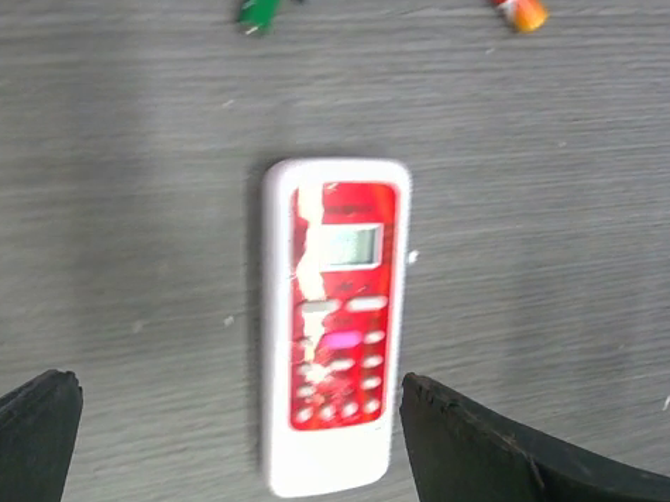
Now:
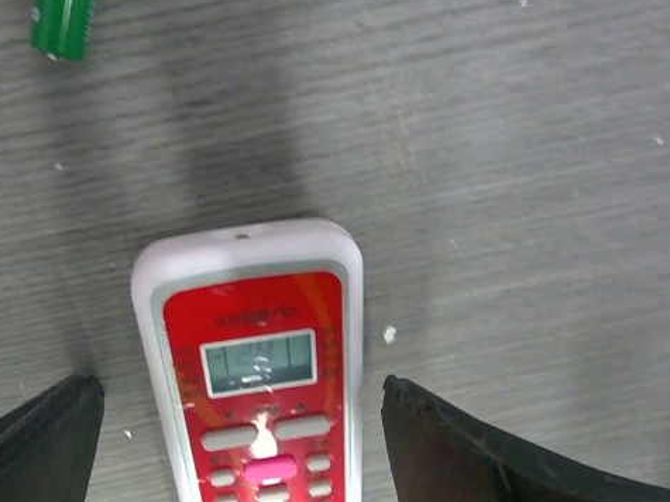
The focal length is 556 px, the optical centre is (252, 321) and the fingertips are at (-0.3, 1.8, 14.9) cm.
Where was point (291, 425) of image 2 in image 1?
[358, 300]
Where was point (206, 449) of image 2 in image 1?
[299, 316]
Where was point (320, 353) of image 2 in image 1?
[383, 243]
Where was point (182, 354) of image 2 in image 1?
[296, 233]
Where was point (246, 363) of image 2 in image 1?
[336, 245]
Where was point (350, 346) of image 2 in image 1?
[399, 247]
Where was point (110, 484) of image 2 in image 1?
[206, 368]
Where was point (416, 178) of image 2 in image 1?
[433, 146]
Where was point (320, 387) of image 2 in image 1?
[380, 271]
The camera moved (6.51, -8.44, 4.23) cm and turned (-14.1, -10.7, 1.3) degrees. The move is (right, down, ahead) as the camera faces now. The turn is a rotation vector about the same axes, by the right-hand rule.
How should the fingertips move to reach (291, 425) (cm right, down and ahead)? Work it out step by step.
In image 1: (358, 300)
Lens distortion: small
With the camera's turn undone = (358, 300) rotated by (14.1, 10.7, -1.3) degrees = (476, 149)
Parallax in y = 149 - 425 = -276 px
Pixels from centre = 149 - 321 = -172 px
Depth = (focal length * move down - pixels from centre * move ahead) / parallax = (556 * (-8.44) - (-172) * 4.23) / (-276) = (-4692.64 - (-727.56)) / (-276) = -3965.08 / (-276) = 14.4 cm
Right of the camera = (x - centre x) * depth / focal length = (291 - 252) * 14.4 / 556 = 1.0 cm
Down from the camera = (y - centre y) * depth / focal length = (425 - 321) * 14.4 / 556 = 2.7 cm
From the fingertips = (right, down, depth) - fingertips = (1.0, 2.7, 14.4) - (-0.3, 1.8, 14.9) = (1.3, 0.9, -0.5) cm
Between the fingers? yes
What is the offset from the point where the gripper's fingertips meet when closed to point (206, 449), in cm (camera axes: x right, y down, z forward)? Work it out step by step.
In image 1: (299, 316)
Lens distortion: small
With the camera's turn undone = (299, 316) rotated by (14.1, 10.7, -1.3) degrees = (409, 171)
Parallax in y = 171 - 449 = -278 px
Pixels from centre = 171 - 321 = -150 px
Depth = (focal length * move down - pixels from centre * move ahead) / parallax = (556 * (-8.44) - (-150) * 4.23) / (-278) = (-4692.64 - (-634.5)) / (-278) = -4058.14 / (-278) = 14.6 cm
Right of the camera = (x - centre x) * depth / focal length = (206 - 252) * 14.6 / 556 = -1.2 cm
Down from the camera = (y - centre y) * depth / focal length = (449 - 321) * 14.6 / 556 = 3.4 cm
From the fingertips = (right, down, depth) - fingertips = (-1.2, 3.4, 14.6) - (-0.3, 1.8, 14.9) = (-0.9, 1.6, -0.3) cm
Between the fingers? yes
